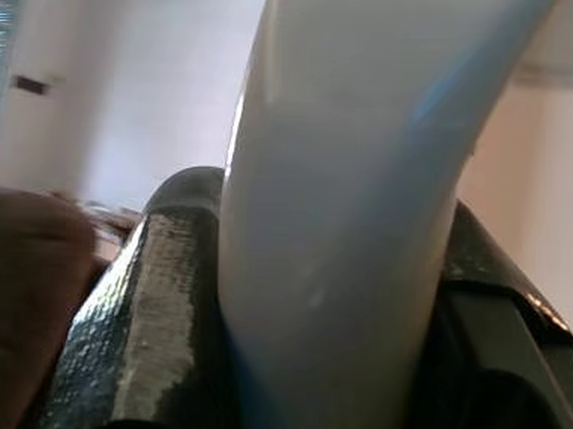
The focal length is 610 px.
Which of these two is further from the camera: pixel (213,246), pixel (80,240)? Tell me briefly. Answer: Pixel (80,240), it's more distant.
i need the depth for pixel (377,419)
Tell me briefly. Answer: 64 mm or so.
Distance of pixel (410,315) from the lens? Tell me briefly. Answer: Depth: 60 mm.
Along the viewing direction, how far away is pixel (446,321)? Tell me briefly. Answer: Close to 61 mm.
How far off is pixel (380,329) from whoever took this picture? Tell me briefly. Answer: It's 59 mm away.
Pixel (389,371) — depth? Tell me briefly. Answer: It's about 62 mm away.
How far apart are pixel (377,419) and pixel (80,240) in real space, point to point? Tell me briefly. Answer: 828 mm
